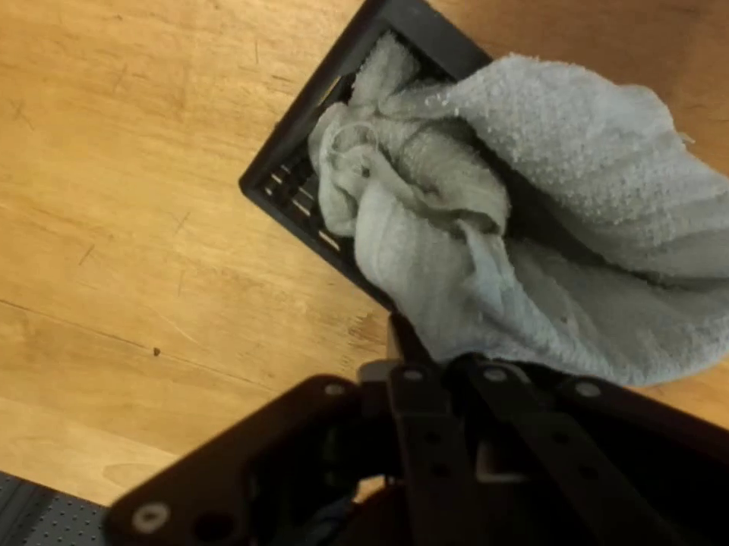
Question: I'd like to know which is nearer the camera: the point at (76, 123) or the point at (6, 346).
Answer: point at (76, 123)

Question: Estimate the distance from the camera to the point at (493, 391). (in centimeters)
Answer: 12

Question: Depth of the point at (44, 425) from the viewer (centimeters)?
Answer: 39

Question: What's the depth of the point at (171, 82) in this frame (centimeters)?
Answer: 30

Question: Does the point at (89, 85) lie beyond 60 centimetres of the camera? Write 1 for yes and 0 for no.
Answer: 0

